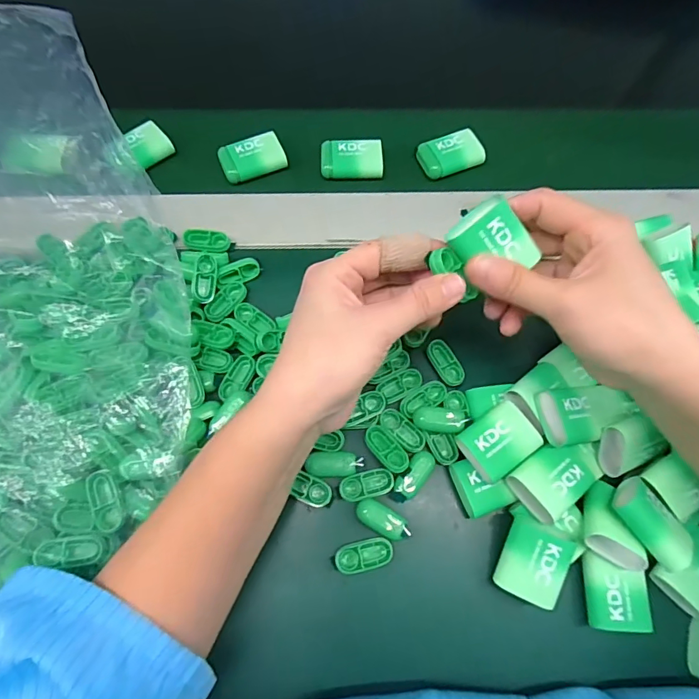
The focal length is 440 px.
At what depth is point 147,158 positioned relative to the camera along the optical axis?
358 millimetres

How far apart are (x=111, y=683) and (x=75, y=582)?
0.150ft

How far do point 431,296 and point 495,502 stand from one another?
0.450 ft

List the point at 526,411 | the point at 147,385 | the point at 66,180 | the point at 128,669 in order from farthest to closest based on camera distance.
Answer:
the point at 66,180 → the point at 526,411 → the point at 147,385 → the point at 128,669

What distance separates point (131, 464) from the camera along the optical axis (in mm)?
243

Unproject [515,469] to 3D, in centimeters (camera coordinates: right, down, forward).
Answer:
(9.9, 7.2, 26.5)

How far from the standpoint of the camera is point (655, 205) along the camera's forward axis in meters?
0.372

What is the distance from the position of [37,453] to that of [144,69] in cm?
39.5

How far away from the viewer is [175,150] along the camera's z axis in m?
0.372

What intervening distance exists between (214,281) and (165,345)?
5.8cm

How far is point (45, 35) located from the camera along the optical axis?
30.3 cm

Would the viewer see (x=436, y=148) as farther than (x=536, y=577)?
Yes

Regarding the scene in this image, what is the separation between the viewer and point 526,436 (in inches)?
10.61

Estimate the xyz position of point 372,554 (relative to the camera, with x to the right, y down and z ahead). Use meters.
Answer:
(0.014, 0.123, 0.266)

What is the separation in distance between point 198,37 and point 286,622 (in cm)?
52.9

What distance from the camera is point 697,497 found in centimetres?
25.6

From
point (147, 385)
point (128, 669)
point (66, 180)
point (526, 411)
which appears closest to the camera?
point (128, 669)

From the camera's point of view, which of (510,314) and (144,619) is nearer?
(144,619)

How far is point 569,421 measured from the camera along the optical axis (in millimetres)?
262

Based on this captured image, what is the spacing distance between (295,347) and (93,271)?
15.3 centimetres

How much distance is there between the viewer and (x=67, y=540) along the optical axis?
0.791 feet

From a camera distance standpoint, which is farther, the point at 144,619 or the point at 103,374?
the point at 103,374

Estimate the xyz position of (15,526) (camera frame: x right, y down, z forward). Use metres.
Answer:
(-0.179, 0.095, 0.238)
